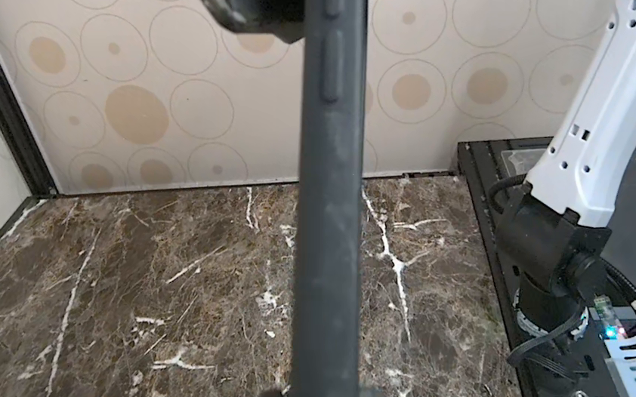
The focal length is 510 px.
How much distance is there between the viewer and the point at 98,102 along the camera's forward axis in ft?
2.68

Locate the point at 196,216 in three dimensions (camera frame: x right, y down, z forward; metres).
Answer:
(-0.179, 0.020, 0.759)

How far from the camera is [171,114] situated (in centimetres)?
81.7

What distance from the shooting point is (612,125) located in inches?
16.04

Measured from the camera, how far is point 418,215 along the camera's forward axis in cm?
69.5

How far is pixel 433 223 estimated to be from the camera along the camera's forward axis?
68.2 cm

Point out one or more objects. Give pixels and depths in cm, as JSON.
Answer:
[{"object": "black case", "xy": [328, 158], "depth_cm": 8.0}]

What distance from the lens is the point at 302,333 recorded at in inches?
3.06

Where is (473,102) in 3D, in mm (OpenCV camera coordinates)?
(236, -139, 759)

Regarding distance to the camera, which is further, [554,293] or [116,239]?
[116,239]

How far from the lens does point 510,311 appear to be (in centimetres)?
56.4

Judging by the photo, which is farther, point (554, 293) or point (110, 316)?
point (110, 316)

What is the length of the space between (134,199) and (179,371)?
0.33 metres

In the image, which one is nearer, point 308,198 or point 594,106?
point 308,198

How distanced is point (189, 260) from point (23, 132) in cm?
39.8

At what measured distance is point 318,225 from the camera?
7.9cm

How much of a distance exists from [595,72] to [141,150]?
2.298 ft

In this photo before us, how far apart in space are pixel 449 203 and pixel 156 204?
17.25 inches
